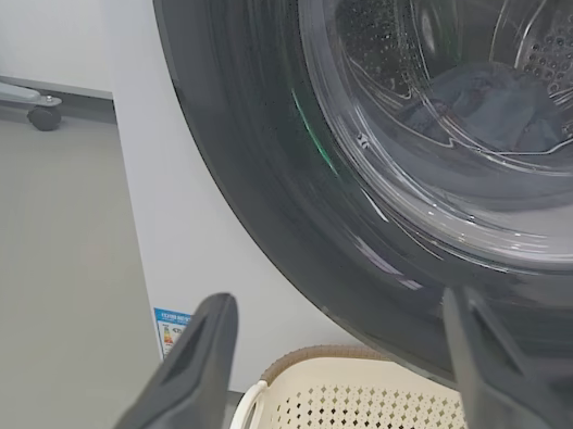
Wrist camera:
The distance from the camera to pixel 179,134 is 0.390 m.
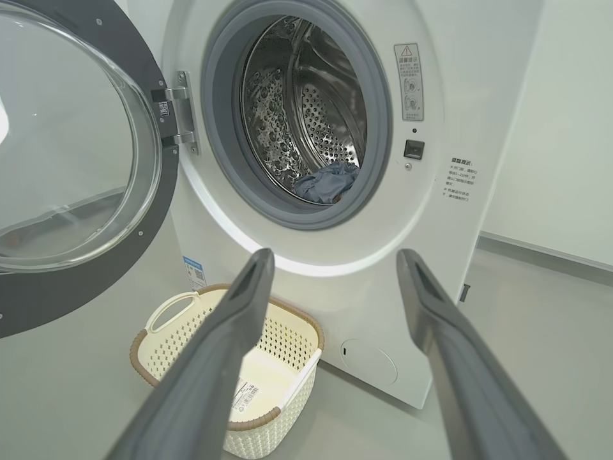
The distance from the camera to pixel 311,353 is 0.550 m.
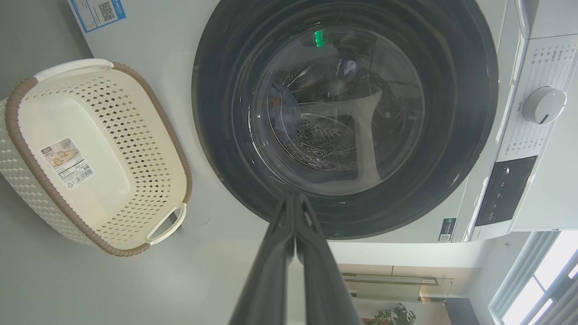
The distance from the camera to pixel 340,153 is 0.404 m.
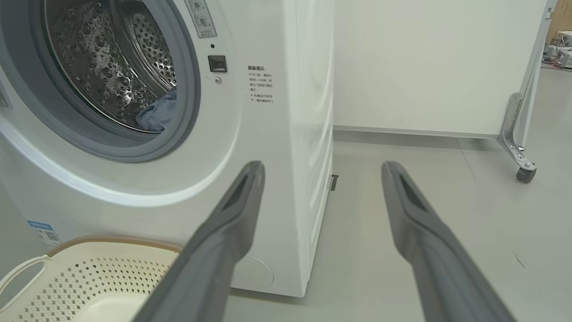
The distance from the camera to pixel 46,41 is 0.474 m.
